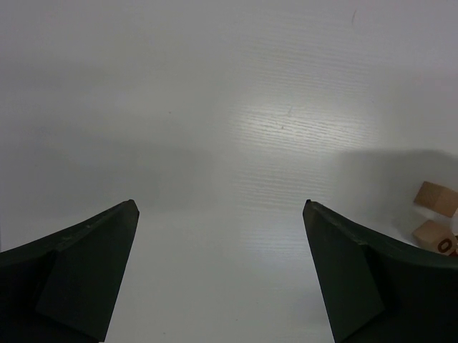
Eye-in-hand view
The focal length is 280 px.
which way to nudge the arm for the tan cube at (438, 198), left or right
Right.

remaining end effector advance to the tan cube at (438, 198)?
9.7 centimeters.

